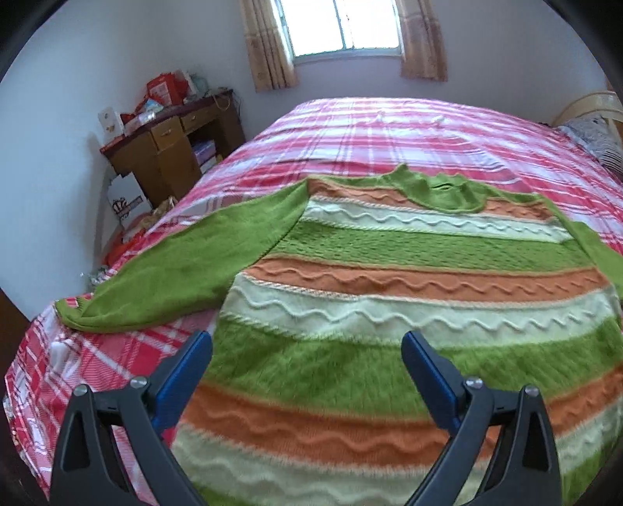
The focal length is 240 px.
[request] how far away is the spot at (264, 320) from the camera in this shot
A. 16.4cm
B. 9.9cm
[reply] A.
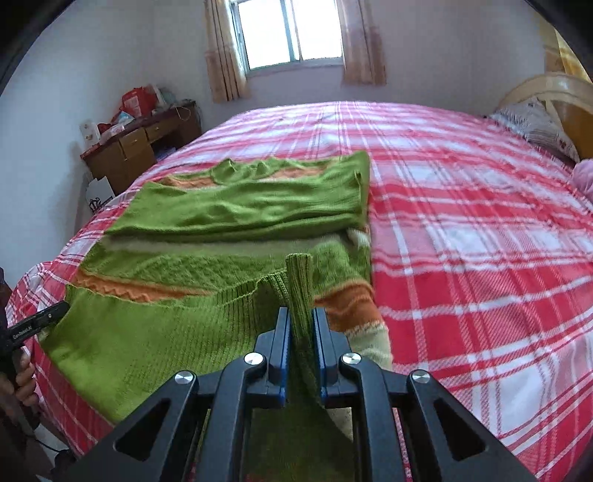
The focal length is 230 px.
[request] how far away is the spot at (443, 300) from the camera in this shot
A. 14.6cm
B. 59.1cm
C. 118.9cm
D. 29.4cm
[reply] A.
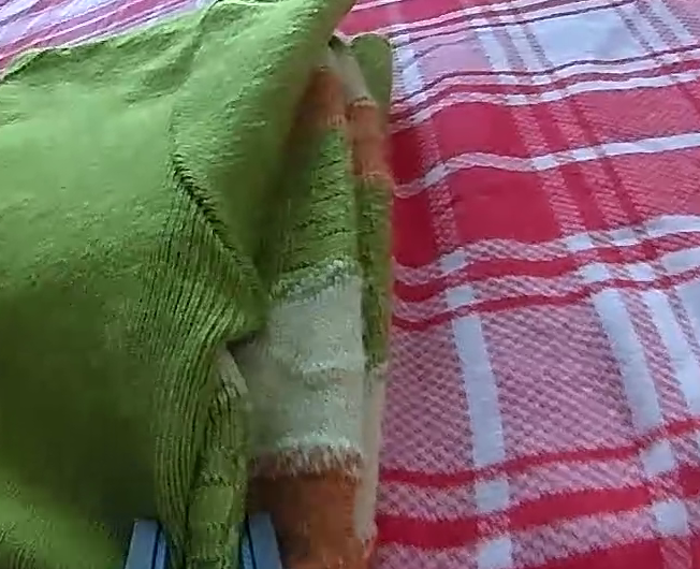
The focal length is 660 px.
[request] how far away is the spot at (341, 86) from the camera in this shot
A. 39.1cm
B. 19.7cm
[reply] B.
